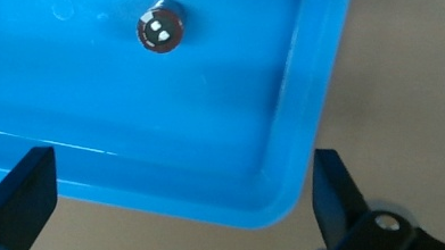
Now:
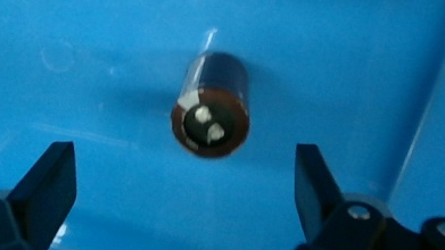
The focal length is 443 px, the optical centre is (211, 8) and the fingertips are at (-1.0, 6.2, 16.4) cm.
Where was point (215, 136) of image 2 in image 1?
[163, 38]
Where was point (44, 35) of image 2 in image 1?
out of view
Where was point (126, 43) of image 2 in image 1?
out of view
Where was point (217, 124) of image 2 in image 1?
[164, 31]
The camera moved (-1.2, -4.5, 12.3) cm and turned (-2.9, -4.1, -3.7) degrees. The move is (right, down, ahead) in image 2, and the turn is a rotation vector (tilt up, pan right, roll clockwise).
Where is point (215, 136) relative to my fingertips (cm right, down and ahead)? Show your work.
In image 1: (163, 38)
Lens distortion: small
Without the rotation = (163, 38) rotated by (2.9, 4.1, 3.7) degrees = (194, 13)
Parallax in y = 13 - 136 = -123 px
Pixels from centre = 13 - 8 = 5 px
Depth = (focal length * move down - pixels from centre * move ahead) / parallax = (443 * (-4.5) - 5 * 12.3) / (-123) = (-1993.5 - 61.5) / (-123) = -2055 / (-123) = 16.7 cm
Right of the camera = (x - centre x) * depth / focal length = (215 - 211) * 16.7 / 443 = 0.2 cm
Down from the camera = (y - centre y) * depth / focal length = (136 - 8) * 16.7 / 443 = 4.8 cm
From the fingertips = (right, down, depth) - fingertips = (0.2, 4.8, 16.7) - (-1.0, 6.2, 16.4) = (1.2, -1.4, 0.3) cm
Would the fingertips close on that exact spot? maybe
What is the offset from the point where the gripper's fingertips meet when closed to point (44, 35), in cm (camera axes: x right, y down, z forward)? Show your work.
In image 1: out of view, so can't triangulate
Depth by eye ≈ 20.8 cm
Right of the camera = (x - centre x) * depth / focal length = (44 - 211) * 20.8 / 443 = -7.8 cm
Down from the camera = (y - centre y) * depth / focal length = (35 - 8) * 20.8 / 443 = 1.3 cm
From the fingertips = (right, down, depth) - fingertips = (-7.8, 1.3, 20.8) - (-1.0, 6.2, 16.4) = (-6.8, -4.9, 4.4) cm
Would the fingertips close on that exact spot? no
